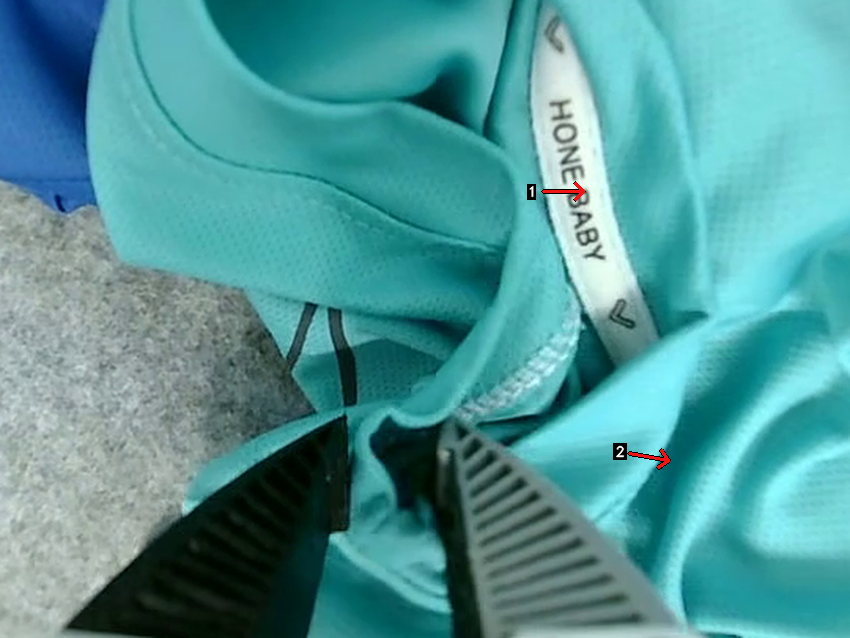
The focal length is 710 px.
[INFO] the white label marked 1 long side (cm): 6.0
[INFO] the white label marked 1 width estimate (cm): 1.0
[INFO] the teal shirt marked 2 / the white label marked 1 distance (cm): 5.4
